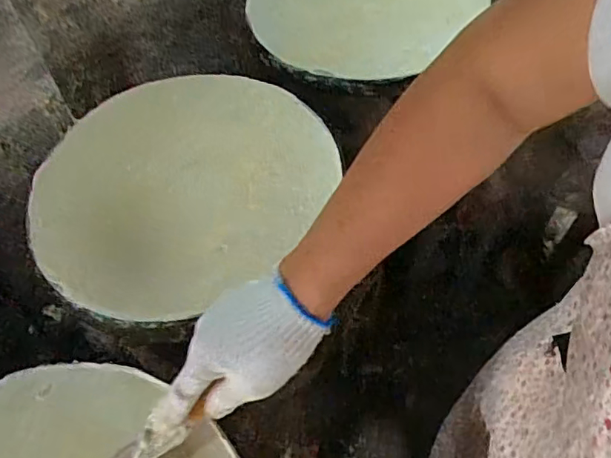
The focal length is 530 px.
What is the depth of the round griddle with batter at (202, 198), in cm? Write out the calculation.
Edges: (31, 183), (339, 183)
Real size: about 38.7 cm
Apparent size = 339 - 31 = 308 px
Distance = focal length * real size / apparent size = 530 * 38.7 / 308 = 66.6 cm
